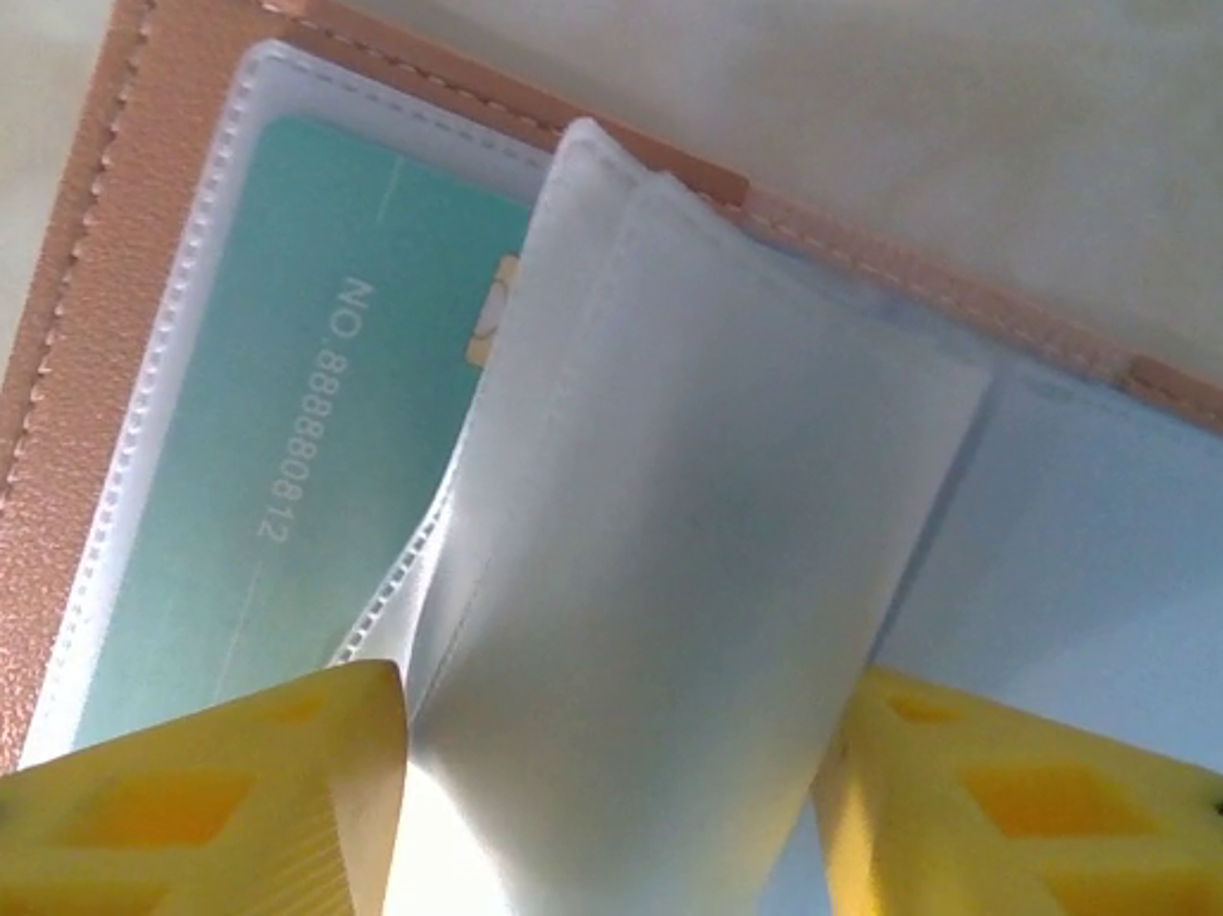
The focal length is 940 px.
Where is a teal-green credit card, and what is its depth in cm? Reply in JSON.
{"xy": [331, 374], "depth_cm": 9.3}
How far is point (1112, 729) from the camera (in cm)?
10.4
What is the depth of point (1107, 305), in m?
0.098
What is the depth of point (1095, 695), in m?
0.102
